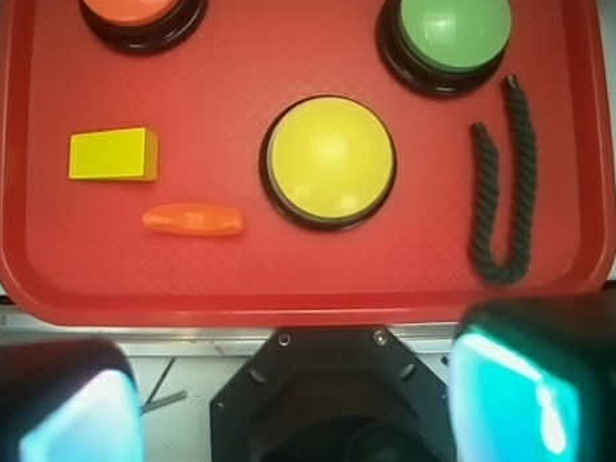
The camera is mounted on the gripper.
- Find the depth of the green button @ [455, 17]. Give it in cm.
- 25.7 cm
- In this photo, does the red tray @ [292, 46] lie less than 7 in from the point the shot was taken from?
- No
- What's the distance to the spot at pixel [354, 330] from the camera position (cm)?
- 28.0 cm
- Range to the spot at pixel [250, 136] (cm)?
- 29.3 cm
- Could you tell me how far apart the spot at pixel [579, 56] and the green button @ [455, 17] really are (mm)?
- 107 mm
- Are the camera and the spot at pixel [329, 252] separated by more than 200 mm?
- Yes
